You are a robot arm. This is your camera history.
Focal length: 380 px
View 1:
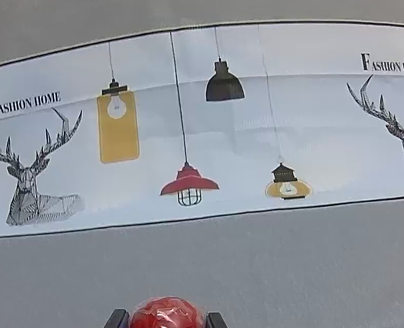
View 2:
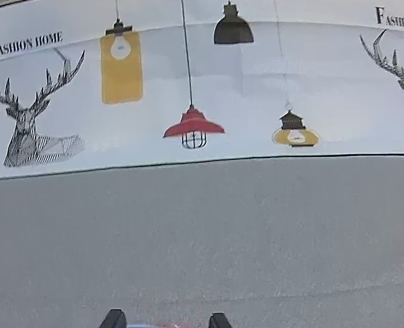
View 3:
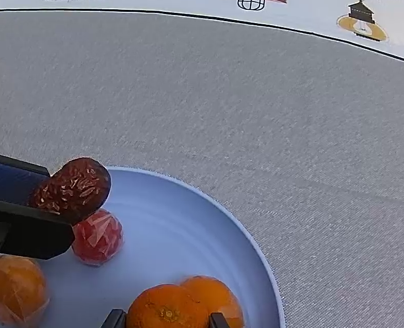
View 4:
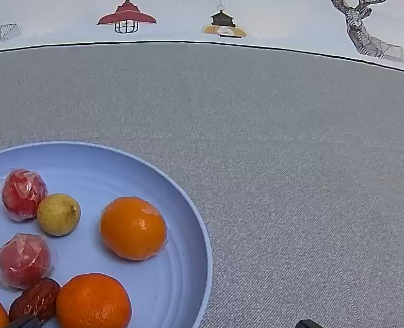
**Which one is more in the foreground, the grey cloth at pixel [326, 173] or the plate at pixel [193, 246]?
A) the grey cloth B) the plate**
B) the plate

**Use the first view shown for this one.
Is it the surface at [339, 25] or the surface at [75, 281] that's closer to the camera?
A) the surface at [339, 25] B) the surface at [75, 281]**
B) the surface at [75, 281]

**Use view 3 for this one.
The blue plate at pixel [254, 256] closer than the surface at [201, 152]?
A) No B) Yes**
B) Yes

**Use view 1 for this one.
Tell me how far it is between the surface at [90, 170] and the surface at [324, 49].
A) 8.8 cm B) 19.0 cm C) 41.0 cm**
C) 41.0 cm

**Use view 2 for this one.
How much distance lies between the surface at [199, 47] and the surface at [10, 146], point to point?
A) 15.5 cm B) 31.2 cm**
B) 31.2 cm

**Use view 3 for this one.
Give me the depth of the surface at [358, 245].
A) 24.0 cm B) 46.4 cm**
A) 24.0 cm

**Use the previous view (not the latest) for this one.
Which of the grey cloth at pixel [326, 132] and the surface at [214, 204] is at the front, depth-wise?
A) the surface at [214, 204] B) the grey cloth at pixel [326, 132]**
A) the surface at [214, 204]

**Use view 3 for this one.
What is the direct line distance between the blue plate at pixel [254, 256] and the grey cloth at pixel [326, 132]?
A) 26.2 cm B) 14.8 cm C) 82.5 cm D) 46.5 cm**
B) 14.8 cm

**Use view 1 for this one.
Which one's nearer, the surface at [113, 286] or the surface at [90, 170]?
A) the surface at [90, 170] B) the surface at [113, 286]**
B) the surface at [113, 286]

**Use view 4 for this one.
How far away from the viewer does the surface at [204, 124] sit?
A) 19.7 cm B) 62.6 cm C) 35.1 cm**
C) 35.1 cm

